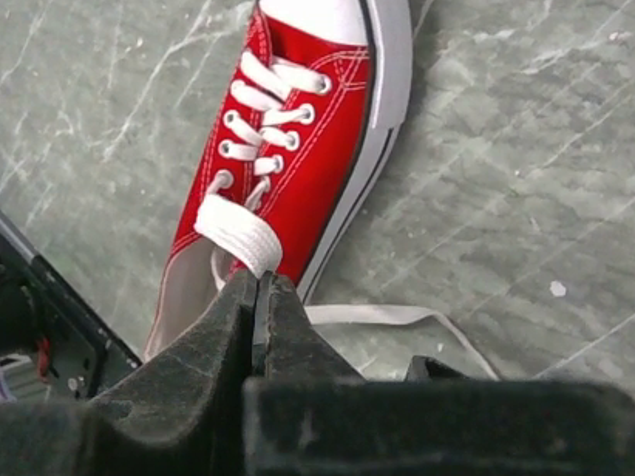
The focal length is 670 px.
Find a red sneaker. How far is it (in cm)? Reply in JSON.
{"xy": [312, 112], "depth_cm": 32.0}
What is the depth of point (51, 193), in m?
0.547
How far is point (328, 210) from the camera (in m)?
0.337
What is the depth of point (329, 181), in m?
0.329
